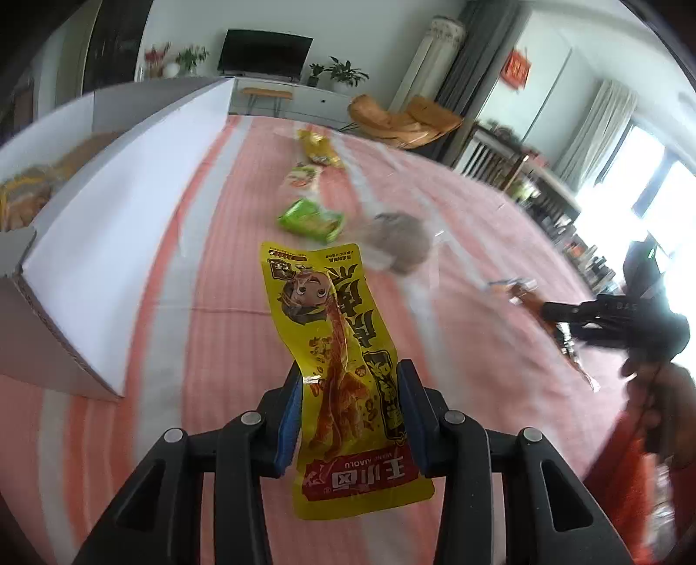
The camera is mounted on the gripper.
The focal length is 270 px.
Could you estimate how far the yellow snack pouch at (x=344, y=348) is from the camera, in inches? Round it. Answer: 4
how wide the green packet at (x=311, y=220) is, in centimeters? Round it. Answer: 5
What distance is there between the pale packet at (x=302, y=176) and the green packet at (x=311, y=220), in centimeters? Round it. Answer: 8
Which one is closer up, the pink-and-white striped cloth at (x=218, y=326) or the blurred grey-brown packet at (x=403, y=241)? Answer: pink-and-white striped cloth
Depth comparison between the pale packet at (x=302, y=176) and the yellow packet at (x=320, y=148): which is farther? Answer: yellow packet
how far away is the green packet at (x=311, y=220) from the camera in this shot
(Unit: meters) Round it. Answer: 0.24
